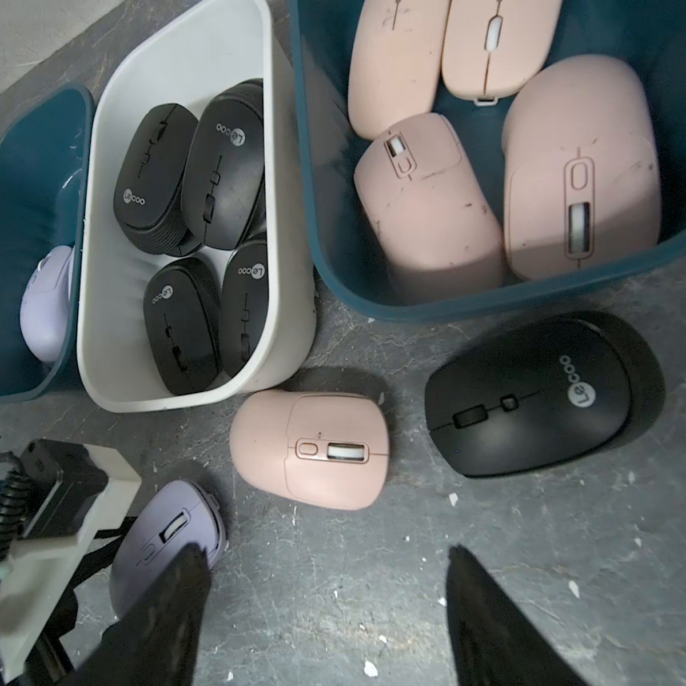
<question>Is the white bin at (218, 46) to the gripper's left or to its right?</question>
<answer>Left</answer>
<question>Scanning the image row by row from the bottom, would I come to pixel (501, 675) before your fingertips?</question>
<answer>Yes</answer>
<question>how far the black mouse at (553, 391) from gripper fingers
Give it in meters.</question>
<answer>0.118 m</answer>
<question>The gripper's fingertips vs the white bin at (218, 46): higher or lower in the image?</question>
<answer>Lower</answer>
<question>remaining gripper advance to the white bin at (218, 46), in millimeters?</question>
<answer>265 mm</answer>
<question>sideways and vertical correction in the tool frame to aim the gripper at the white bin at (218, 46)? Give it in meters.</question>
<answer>Left by 0.080 m; up by 0.141 m</answer>
